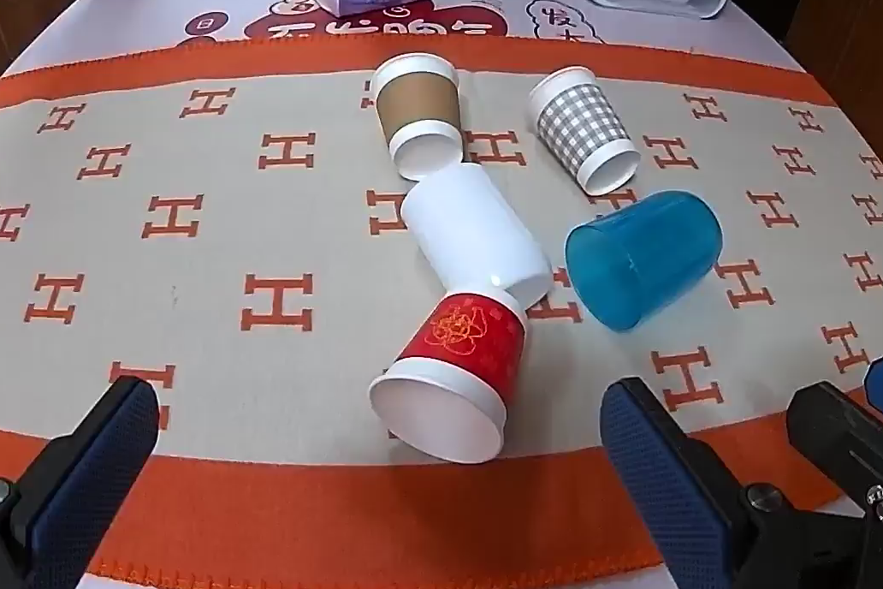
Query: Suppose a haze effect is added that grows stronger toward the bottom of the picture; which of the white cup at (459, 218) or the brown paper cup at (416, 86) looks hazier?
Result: the white cup
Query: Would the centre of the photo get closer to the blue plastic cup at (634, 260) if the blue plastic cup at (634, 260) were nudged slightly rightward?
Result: no
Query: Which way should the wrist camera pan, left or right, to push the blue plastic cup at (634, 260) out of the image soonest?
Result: left
